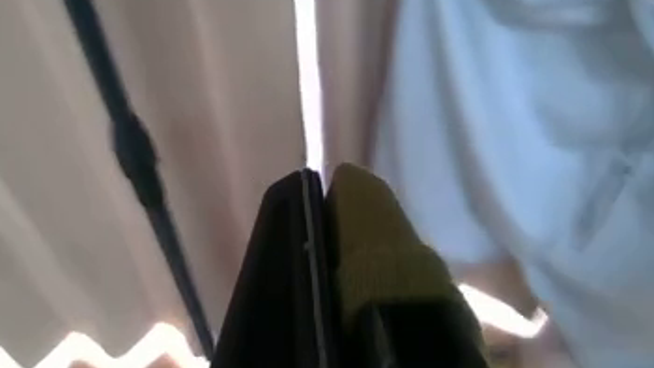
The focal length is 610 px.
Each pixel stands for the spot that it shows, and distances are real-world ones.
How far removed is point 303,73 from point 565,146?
0.974ft

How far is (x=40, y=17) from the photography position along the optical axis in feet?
2.197

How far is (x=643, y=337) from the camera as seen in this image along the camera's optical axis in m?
0.680

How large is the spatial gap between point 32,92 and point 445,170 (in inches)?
19.99

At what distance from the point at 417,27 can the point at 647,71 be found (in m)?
0.224

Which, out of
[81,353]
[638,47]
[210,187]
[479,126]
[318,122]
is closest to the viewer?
[638,47]

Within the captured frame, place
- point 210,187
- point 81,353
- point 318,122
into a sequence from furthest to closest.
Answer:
point 81,353, point 210,187, point 318,122

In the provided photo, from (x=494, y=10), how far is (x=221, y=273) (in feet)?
2.372

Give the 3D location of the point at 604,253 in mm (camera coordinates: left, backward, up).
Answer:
(-282, -653, -72)

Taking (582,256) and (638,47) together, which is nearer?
(638,47)

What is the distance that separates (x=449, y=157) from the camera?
73.9 cm

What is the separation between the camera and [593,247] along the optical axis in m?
0.662

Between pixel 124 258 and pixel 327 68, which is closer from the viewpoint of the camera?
pixel 327 68

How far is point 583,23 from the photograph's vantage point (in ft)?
1.780

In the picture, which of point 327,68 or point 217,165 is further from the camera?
point 217,165

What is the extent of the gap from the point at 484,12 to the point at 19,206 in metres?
0.634

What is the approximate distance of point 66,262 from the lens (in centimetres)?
94.7

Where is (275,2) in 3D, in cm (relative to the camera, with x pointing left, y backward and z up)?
(5.7, -65.3, 18.9)

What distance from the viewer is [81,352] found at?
1.320 meters

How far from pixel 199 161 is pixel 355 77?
0.938 feet

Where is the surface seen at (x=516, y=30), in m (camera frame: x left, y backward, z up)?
(-0.176, -0.605, 0.144)

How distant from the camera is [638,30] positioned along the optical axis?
0.502 meters

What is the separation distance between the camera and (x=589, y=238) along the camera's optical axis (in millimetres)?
661
